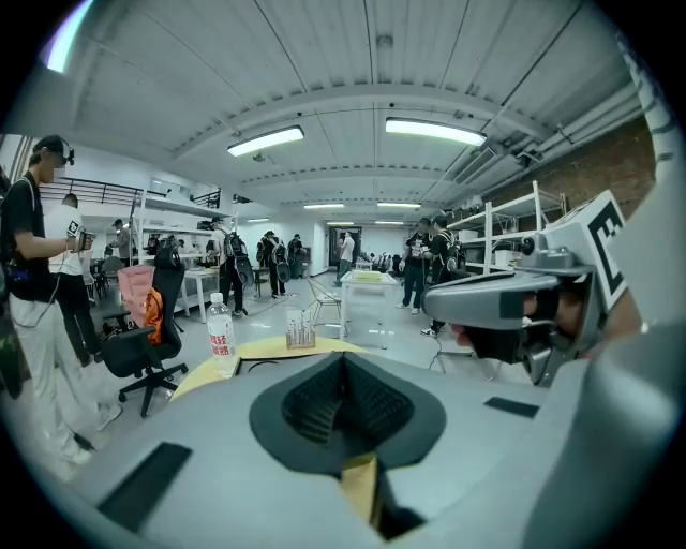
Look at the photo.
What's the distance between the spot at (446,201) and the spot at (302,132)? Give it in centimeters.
around 445.2 centimeters

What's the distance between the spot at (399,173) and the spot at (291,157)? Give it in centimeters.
around 222.4 centimeters

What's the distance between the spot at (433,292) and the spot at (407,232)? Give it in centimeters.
around 534.2 centimeters

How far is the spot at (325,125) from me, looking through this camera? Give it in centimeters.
around 182.3 centimeters

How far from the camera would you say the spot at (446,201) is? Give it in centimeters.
around 413.6 centimeters

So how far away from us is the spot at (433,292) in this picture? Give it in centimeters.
around 12.0 centimeters

